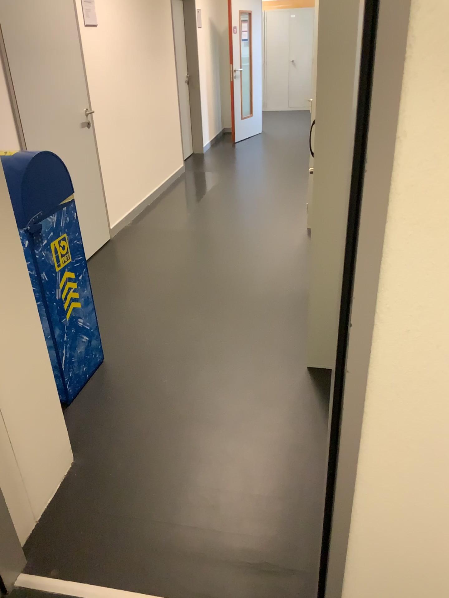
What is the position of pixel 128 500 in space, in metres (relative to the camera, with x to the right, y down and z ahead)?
(-0.34, 0.74, 1.76)

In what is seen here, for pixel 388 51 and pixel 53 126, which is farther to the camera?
pixel 53 126

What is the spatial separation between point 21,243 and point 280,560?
1278mm

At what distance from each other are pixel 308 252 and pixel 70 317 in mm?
1244

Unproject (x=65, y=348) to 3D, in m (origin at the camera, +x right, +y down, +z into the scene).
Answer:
(-0.71, 0.25, 2.22)

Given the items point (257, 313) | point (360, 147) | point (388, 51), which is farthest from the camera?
point (257, 313)

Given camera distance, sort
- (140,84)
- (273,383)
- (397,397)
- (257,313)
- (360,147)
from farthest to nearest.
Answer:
1. (140,84)
2. (257,313)
3. (273,383)
4. (397,397)
5. (360,147)

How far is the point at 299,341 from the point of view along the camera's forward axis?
8.59 ft

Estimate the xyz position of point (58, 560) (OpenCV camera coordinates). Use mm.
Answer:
(-519, 845, 1561)

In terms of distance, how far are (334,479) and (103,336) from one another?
6.66 feet

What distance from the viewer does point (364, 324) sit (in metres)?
0.79

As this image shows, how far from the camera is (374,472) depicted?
3.10ft

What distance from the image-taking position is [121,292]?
10.7ft

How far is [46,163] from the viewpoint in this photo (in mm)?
1972

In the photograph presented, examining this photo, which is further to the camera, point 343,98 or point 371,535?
point 343,98

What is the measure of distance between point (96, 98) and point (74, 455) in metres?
2.95

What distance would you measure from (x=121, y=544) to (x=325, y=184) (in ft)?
5.38

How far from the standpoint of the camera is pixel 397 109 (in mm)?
646

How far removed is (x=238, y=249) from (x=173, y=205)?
135cm

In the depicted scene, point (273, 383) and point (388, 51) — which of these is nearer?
point (388, 51)

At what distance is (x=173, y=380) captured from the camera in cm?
240

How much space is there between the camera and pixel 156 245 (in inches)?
156

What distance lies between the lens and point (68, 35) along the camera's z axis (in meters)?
3.28
